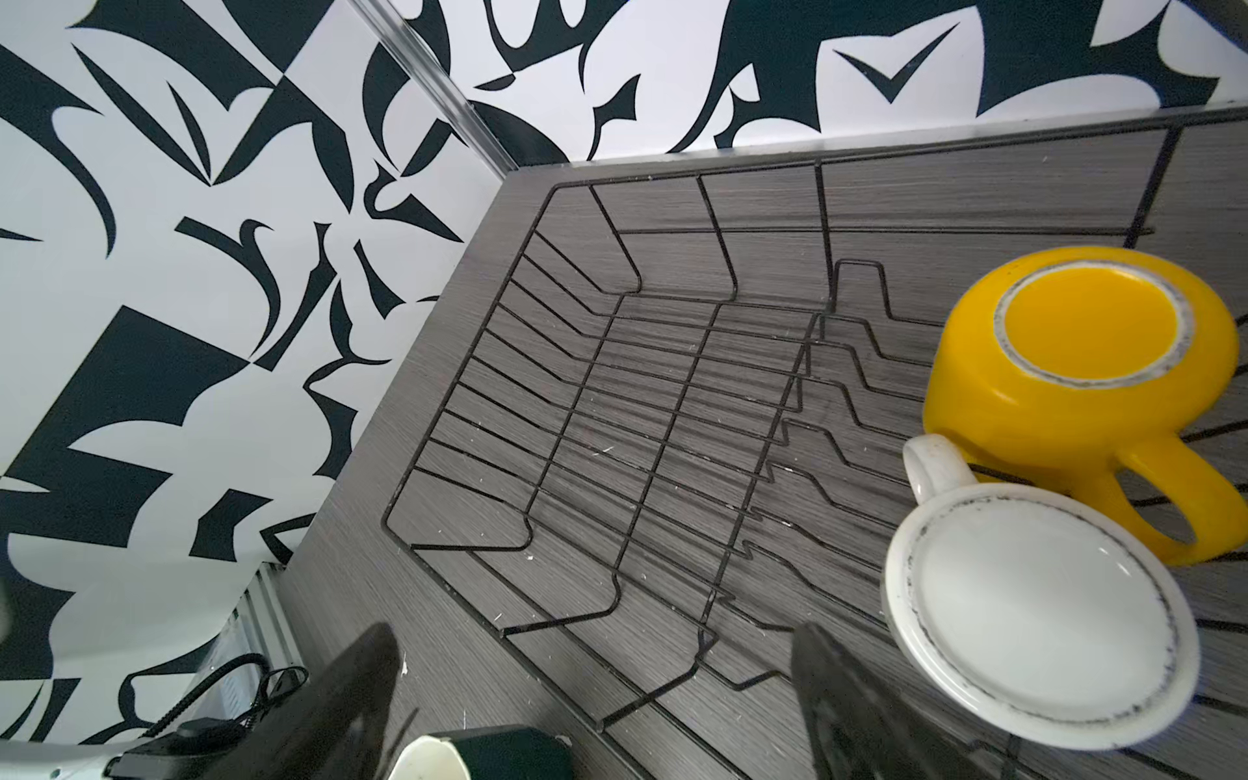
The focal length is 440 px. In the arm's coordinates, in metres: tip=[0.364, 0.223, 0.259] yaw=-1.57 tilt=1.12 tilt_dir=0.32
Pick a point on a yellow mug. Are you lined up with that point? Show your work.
Yellow mug: at (1089, 342)
Spot straight below the gripper: (806, 669)
Error right in the image: about 0.144 m
Error up in the image: about 0.092 m
Image right, in the arm's axes = (cos(yaw), sin(yaw)) = (cos(-1.57), sin(-1.57)) = (0.001, -1.000)
Image up, in the arm's axes = (-sin(yaw), cos(yaw)) = (1.000, 0.001)
Move = error right * image right + error up * image up = 0.144 * (0.001, -1.000) + 0.092 * (1.000, 0.001) = (0.092, -0.144) m
New position = tip + move = (0.364, 0.223) + (0.092, -0.144) = (0.456, 0.079) m
Length of the move = sqrt(0.092^2 + (-0.144)^2) = 0.171 m
Lined up (within 0.02 m)? 0.171 >= 0.02, so no
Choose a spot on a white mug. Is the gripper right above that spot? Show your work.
White mug: at (1037, 613)
Spot straight below the gripper: (806, 669)
Error right in the image: about 0.099 m
Error up in the image: about 0.012 m
Image right, in the arm's axes = (cos(yaw), sin(yaw)) = (cos(-1.57), sin(-1.57)) = (0.001, -1.000)
Image up, in the arm's axes = (-sin(yaw), cos(yaw)) = (1.000, 0.001)
Move = error right * image right + error up * image up = 0.099 * (0.001, -1.000) + 0.012 * (1.000, 0.001) = (0.012, -0.099) m
New position = tip + move = (0.364, 0.223) + (0.012, -0.099) = (0.376, 0.124) m
Length of the move = sqrt(0.012^2 + (-0.099)^2) = 0.100 m
Lined up (within 0.02 m)? 0.100 >= 0.02, so no
